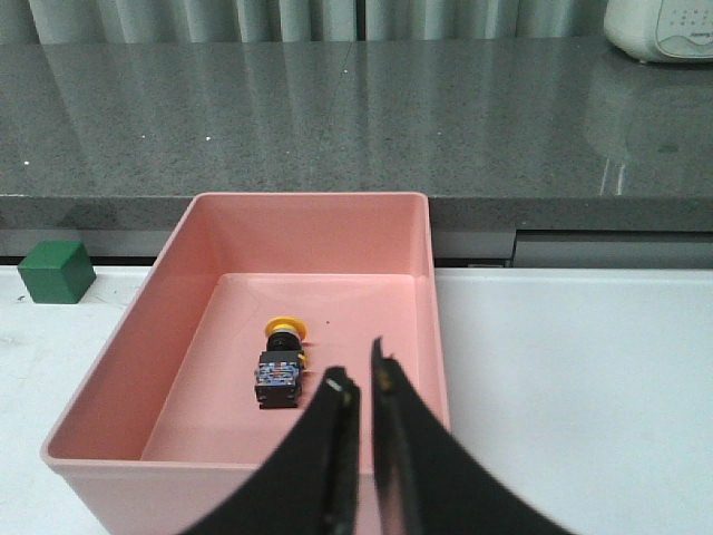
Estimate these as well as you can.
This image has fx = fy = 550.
- On which side, left or right, of the fingers is the pink bin at x=162, y=431? Tell me briefly.
- Easy: left.
- Camera distance of the pink bin at x=162, y=431? Answer in a sentence.
- It's about 44.7cm away.
